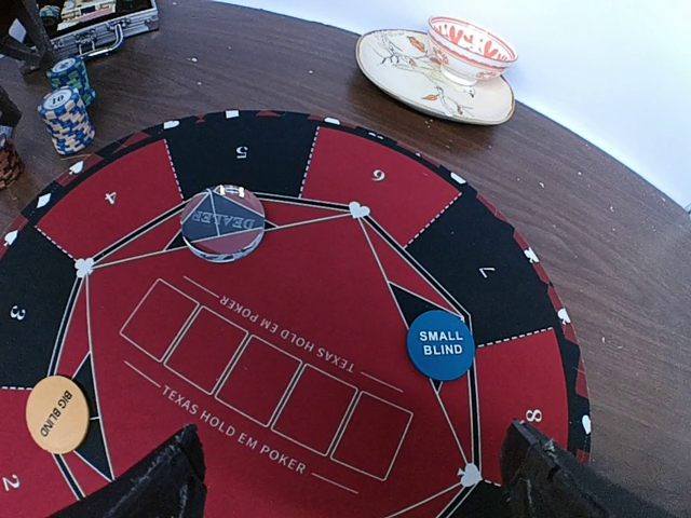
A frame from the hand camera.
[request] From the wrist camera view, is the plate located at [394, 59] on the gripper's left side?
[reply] No
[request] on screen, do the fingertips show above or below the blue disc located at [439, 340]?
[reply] In the image, the fingertips are below the blue disc located at [439, 340].
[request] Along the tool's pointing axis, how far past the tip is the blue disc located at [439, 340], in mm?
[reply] The approach-axis offset between the TCP and the blue disc located at [439, 340] is 127 mm.
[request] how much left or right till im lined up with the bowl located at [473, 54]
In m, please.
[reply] Centering the tool tip on the bowl located at [473, 54] calls for a sideways translation of 0.128 m right.
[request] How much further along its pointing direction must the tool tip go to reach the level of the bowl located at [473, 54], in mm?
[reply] Along where the gripper points, the separation between its tips and the bowl located at [473, 54] is 331 mm.
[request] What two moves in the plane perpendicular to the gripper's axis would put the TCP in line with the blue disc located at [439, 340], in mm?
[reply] To line the gripper up with the blue disc located at [439, 340] in its own frame, it should move 56 mm right and 56 mm down.
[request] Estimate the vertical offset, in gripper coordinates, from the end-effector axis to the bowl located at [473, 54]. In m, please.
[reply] The TCP, moving up or down in the gripper's frame to center on the bowl located at [473, 54], needs to go 0.150 m up.
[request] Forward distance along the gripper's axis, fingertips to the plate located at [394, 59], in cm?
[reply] Counting only the direction the gripper points, the plate located at [394, 59] is ahead of the jaw tips by 40.2 cm.
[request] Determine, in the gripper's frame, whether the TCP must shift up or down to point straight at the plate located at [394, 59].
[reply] In the gripper frame, the vertical direction toward the plate located at [394, 59] is up.
